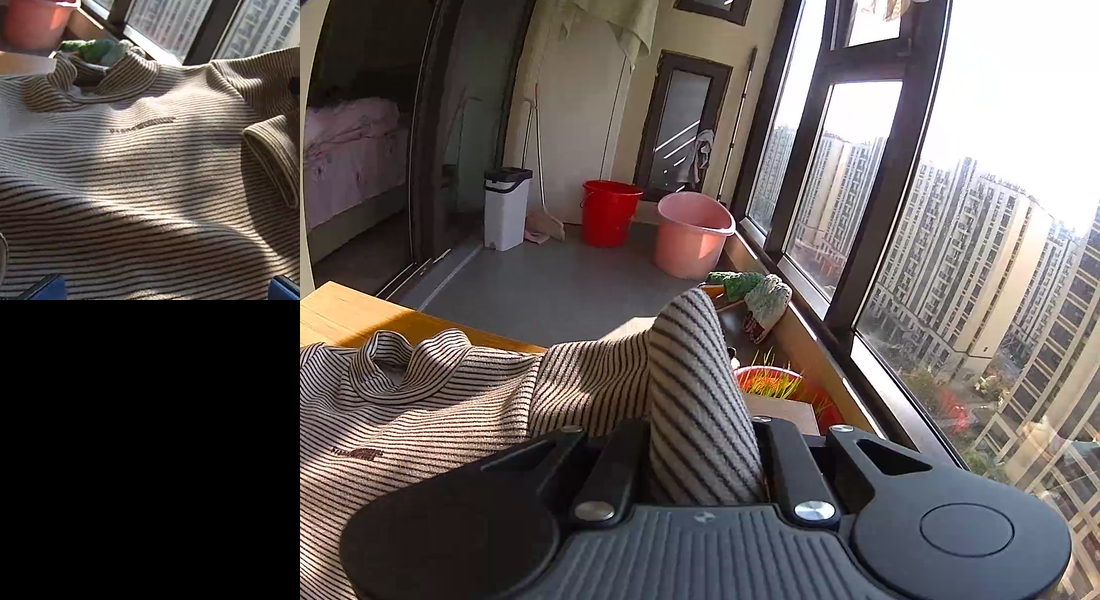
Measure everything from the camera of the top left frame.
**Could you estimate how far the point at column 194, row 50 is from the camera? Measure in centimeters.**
141.4 centimeters

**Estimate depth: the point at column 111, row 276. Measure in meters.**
0.152 meters

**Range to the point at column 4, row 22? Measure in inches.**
76.9 inches

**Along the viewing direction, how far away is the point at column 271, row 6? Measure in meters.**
1.218 meters

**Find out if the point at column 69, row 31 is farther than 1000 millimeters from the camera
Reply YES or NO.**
YES

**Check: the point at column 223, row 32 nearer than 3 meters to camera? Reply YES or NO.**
YES

